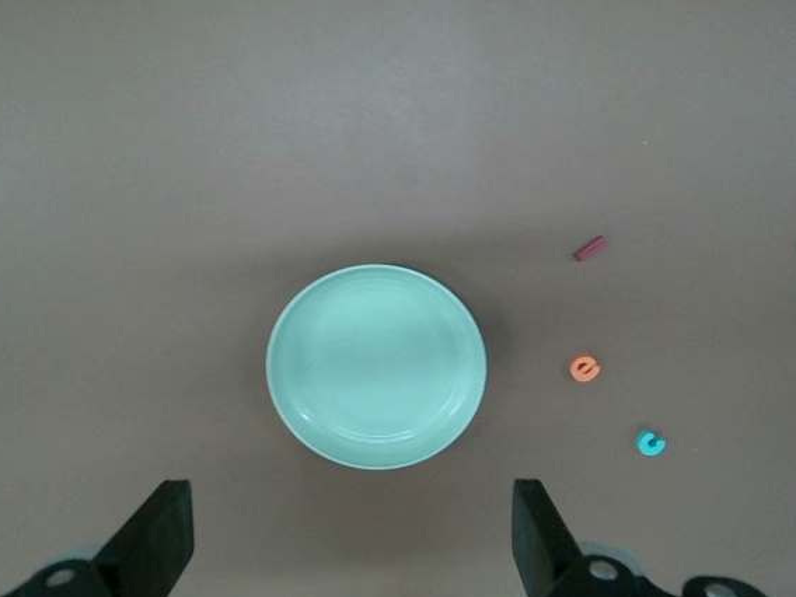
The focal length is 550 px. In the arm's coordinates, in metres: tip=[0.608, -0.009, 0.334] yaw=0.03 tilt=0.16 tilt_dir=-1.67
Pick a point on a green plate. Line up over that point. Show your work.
Green plate: pixel (377, 369)
Spot straight below the gripper: (383, 266)
Offset right in the picture ~ -0.008 m
Offset up in the picture ~ -0.102 m
Picture right, in the arm's axes = (cos(yaw), sin(yaw)) = (cos(0.03), sin(0.03)) = (1.000, 0.030)
Picture up, in the arm's axes = (-sin(yaw), cos(yaw)) = (-0.030, 1.000)
Move = offset right * picture right + offset up * picture up = -0.008 * (1.000, 0.030) + (-0.102) * (-0.030, 1.000) = (-0.005, -0.102) m
New position = tip + move = (0.608, -0.009) + (-0.005, -0.102) = (0.603, -0.111) m
Distance to move = sqrt((-0.005)**2 + (-0.102)**2) = 0.102 m
Lined up before the move (within 0.02 m)? 0.102 >= 0.02, so no
